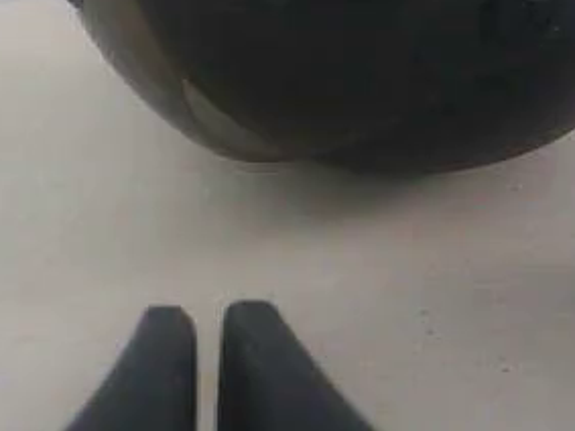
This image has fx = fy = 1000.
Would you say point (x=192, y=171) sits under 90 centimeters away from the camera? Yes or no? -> Yes.
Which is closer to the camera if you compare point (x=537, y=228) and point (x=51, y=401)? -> Point (x=51, y=401).
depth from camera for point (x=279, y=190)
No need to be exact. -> 48 centimeters.
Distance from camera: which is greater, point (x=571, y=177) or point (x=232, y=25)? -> Point (x=571, y=177).
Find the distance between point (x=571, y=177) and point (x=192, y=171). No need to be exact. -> 18 centimeters.
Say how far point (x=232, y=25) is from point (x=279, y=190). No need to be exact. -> 17 centimeters.
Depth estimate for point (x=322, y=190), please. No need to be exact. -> 48 centimeters.
